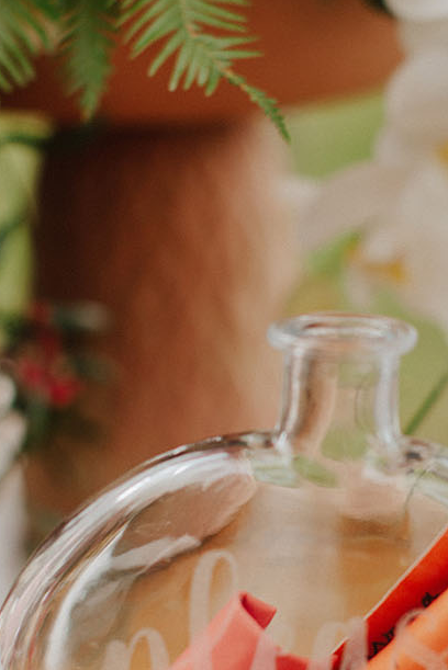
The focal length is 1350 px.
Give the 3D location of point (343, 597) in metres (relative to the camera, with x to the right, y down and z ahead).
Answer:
(0.03, 0.07, 0.33)

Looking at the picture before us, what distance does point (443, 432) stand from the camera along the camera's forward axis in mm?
510

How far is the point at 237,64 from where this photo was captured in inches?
21.8

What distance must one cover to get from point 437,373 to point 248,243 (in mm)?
145

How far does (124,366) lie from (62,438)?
2.0 inches

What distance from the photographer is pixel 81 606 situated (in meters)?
0.34

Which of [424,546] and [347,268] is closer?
[424,546]

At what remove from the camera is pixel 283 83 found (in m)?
0.59

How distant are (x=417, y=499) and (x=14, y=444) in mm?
359

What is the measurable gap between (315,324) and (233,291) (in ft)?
1.04

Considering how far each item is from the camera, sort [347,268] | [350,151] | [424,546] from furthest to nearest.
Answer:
[350,151] > [347,268] > [424,546]

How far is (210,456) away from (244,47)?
0.84 ft

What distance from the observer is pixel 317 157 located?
718 mm

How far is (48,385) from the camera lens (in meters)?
0.63

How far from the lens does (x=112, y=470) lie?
2.15ft

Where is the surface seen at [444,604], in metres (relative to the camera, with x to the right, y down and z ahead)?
(0.05, 0.06, 0.31)

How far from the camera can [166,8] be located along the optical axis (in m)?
0.44

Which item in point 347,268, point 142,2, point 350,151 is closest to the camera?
point 142,2

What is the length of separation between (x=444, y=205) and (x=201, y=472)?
0.81 ft

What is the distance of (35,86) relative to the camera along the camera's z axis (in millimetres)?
586

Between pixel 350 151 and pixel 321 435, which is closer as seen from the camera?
pixel 321 435

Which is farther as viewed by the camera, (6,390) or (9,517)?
(9,517)

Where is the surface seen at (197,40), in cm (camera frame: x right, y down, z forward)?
(-1, -9, 43)
